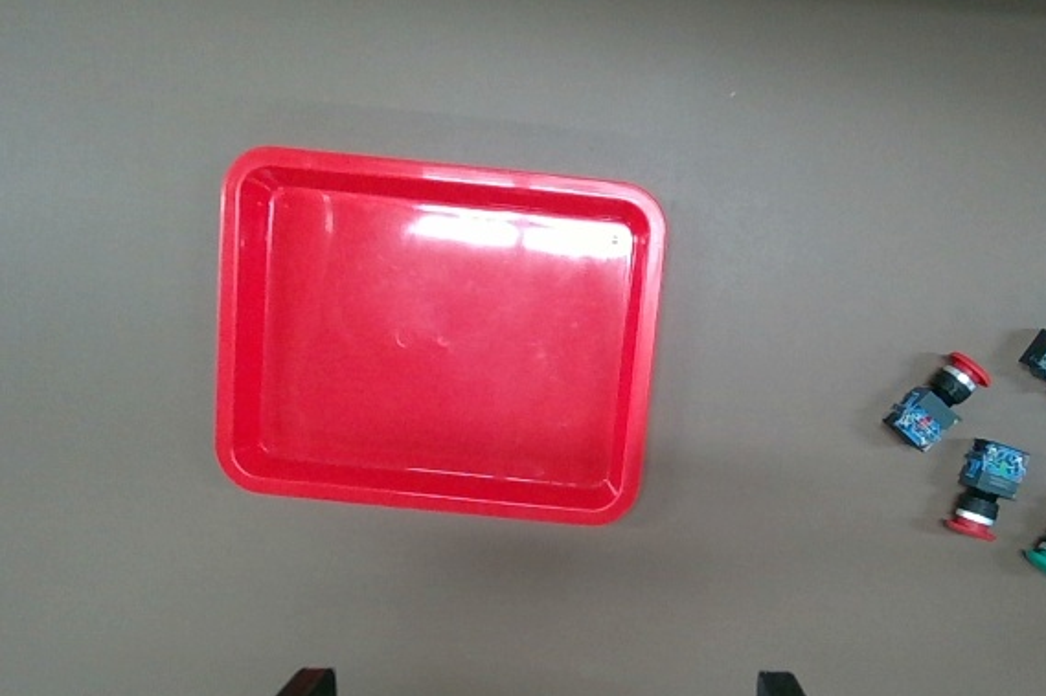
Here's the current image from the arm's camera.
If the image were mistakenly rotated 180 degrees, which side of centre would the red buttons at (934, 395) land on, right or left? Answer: left
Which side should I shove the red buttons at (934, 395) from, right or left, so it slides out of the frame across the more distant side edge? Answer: right
